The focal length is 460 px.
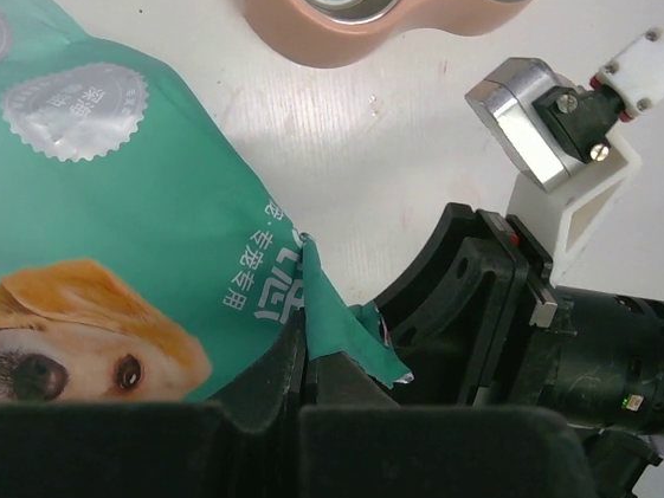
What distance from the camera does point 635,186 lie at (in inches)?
23.32

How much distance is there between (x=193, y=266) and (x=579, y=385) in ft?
0.526

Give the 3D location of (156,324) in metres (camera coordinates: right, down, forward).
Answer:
(-0.074, 0.032, 0.194)

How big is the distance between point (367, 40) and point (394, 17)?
0.027m

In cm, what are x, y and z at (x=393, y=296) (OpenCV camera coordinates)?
(2.7, 2.1, 20.4)

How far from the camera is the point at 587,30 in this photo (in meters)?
0.518

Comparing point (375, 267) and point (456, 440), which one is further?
point (375, 267)

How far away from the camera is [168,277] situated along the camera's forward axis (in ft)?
0.653

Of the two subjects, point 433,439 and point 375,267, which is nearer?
point 433,439

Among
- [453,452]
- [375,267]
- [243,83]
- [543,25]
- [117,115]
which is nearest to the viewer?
[453,452]

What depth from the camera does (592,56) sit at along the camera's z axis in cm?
52.7

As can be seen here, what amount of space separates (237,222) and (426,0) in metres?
0.286

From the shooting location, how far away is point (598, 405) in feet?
0.563

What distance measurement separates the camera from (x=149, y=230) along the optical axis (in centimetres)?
20.6

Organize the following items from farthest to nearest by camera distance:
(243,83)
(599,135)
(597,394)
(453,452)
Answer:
(243,83)
(597,394)
(599,135)
(453,452)

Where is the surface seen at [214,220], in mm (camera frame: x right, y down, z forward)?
(-51, -12, 202)

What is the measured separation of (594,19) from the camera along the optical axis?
0.520m

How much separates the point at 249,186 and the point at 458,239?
92 mm

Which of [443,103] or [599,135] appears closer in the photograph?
[599,135]

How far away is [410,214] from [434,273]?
270 mm

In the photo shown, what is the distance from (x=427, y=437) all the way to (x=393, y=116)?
0.430 m

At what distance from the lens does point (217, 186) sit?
0.674 ft

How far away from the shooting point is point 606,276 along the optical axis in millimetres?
599
